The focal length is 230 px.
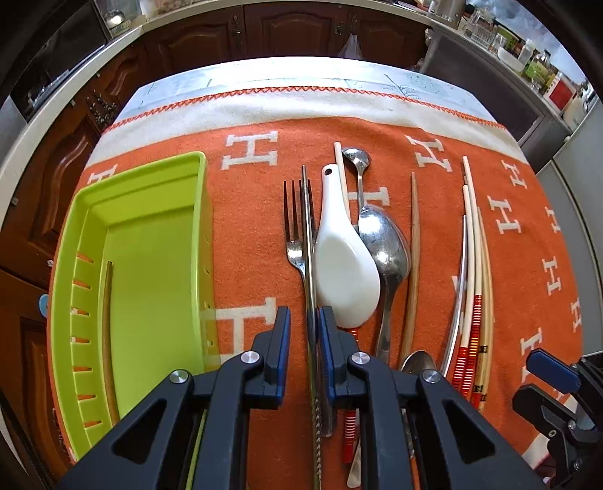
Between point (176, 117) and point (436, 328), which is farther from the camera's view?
point (176, 117)

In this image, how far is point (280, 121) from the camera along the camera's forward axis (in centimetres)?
19.6

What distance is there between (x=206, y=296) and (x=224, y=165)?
0.115m

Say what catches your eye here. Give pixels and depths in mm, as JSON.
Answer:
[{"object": "orange blanket", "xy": [248, 210], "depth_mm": 160}, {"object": "long metal chopstick", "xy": [309, 241], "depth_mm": 147}, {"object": "single brown wooden chopstick", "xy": [413, 264], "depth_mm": 147}, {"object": "lime-green plastic tray", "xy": [150, 264], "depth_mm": 141}, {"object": "large metal spoon", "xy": [388, 256], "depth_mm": 137}, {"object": "white ceramic soup spoon", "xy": [345, 271], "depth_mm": 128}]

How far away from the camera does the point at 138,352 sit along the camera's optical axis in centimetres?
11.9

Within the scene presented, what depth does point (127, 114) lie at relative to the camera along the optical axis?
22.1 centimetres

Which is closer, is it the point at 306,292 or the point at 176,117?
the point at 306,292

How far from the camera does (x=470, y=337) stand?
13.0 centimetres

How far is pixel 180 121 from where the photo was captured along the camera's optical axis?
197mm

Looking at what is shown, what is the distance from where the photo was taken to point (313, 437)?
10.8cm

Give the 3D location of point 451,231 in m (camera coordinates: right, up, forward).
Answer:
(0.126, 0.020, 0.162)

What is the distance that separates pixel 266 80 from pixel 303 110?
103 mm

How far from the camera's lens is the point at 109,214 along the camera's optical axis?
0.453ft

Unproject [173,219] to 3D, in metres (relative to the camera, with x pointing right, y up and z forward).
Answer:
(-0.095, 0.027, 0.154)

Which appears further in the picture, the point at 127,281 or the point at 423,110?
the point at 423,110

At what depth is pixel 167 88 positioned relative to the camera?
24.4 centimetres

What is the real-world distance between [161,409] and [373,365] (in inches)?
2.96

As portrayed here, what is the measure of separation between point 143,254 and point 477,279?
25.6 cm
